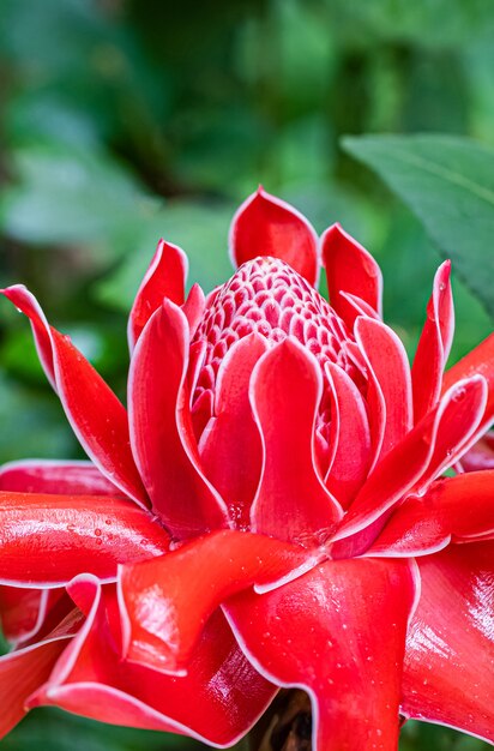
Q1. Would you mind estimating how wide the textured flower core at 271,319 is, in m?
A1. 0.050 m

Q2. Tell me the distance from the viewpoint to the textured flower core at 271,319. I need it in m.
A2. 0.401 m

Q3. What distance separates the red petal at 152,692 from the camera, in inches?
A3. 13.8 in

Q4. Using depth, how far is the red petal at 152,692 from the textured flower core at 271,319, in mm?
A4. 109 mm

